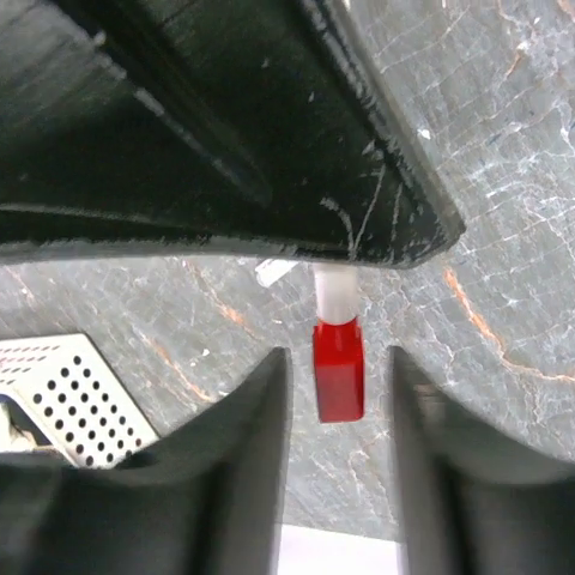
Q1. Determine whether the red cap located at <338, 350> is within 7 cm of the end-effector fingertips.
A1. Yes

